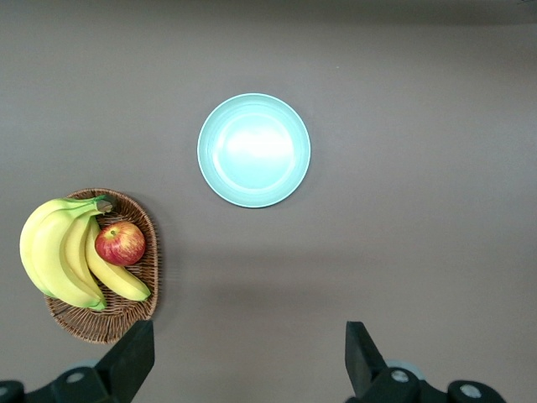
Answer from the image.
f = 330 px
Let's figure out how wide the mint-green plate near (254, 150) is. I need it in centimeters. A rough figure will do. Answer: The true width of the mint-green plate near (254, 150) is 20 centimeters.
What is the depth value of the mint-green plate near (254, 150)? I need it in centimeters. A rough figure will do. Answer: Along the camera's viewing axis, the mint-green plate near (254, 150) is 58 centimeters out.
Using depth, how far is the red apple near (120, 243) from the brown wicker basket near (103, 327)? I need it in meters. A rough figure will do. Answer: The straight-line distance between the red apple near (120, 243) and the brown wicker basket near (103, 327) is 0.19 meters.
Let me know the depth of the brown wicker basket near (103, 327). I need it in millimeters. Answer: From where the picture was taken, the brown wicker basket near (103, 327) is about 594 millimeters away.
